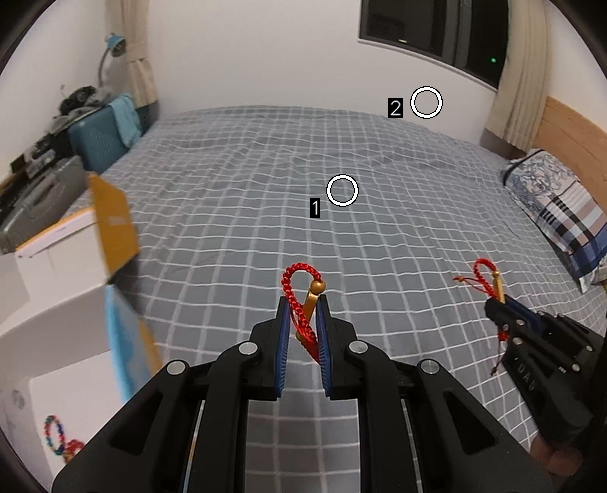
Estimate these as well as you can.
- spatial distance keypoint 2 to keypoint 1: 0.789 meters.
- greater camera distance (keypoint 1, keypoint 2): Keypoint 2.
